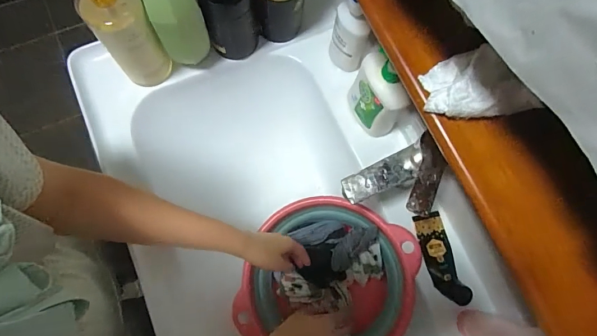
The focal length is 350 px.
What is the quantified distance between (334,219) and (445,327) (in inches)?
9.35

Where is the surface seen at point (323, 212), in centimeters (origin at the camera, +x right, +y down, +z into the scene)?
(4.4, 7.8, 63.2)

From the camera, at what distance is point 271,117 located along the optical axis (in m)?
0.744

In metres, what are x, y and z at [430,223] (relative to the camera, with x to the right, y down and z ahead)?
(0.214, 0.091, 0.577)

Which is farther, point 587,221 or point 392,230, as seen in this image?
point 392,230

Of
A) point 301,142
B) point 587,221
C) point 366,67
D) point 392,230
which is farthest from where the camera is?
point 301,142

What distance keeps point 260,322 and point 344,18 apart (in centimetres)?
50.8

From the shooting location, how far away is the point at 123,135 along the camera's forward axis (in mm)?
685

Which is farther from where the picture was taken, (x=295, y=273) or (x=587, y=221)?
(x=295, y=273)

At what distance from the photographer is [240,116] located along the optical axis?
735 millimetres

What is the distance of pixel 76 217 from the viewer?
37.0 centimetres

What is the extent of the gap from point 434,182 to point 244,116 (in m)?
0.430

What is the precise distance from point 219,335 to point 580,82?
0.554m

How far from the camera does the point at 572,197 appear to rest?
0.303 meters

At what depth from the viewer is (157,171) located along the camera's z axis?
2.416ft

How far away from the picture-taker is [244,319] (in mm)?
585

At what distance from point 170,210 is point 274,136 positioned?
1.242 ft

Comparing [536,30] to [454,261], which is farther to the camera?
[454,261]

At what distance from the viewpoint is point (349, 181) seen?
48.7 centimetres

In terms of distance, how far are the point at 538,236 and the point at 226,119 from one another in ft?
1.898

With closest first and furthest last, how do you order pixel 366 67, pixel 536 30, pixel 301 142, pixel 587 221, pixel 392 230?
pixel 536 30 → pixel 587 221 → pixel 366 67 → pixel 392 230 → pixel 301 142

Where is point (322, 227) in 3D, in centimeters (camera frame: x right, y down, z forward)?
(4.3, 10.7, 63.4)

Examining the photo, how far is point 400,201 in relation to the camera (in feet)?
1.906
